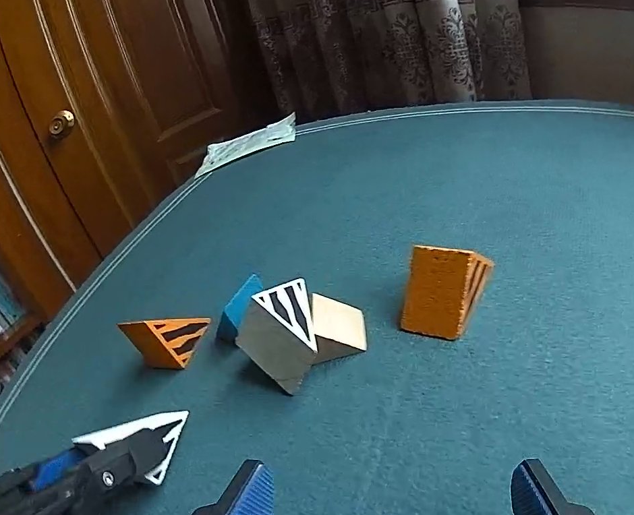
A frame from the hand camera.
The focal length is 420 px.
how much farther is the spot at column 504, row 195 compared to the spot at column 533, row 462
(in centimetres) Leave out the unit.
17.4
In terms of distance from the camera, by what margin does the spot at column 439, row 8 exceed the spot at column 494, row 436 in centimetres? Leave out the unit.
42.6
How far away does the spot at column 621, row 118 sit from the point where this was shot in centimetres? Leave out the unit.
32.7
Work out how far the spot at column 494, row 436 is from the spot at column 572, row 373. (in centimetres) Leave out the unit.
4.4
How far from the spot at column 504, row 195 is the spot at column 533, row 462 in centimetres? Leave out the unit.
21.3
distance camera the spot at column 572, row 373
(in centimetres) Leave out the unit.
13.9
